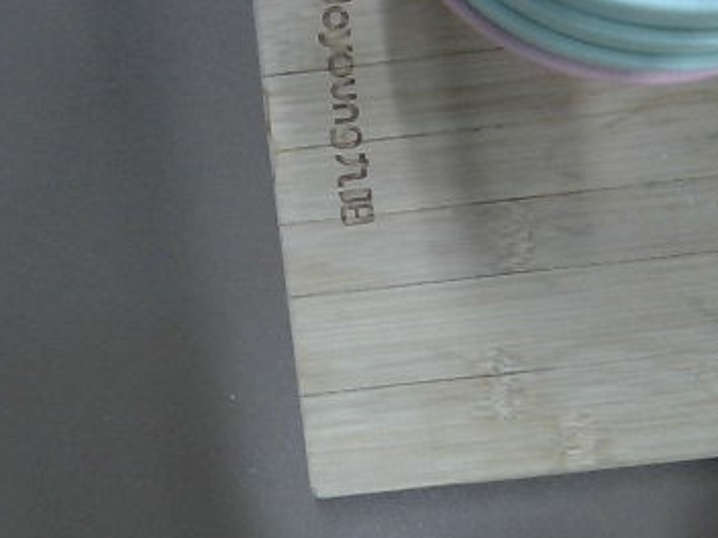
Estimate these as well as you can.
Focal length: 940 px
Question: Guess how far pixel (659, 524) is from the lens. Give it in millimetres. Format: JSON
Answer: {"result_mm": 313}

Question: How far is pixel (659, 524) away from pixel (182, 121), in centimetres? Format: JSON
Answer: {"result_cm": 20.4}

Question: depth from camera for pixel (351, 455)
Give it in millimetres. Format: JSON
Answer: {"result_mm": 293}

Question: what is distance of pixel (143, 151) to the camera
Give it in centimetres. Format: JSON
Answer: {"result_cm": 30.0}

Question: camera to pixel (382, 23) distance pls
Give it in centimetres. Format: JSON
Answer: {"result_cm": 28.3}

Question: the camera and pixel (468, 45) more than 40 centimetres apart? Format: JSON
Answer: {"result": false}

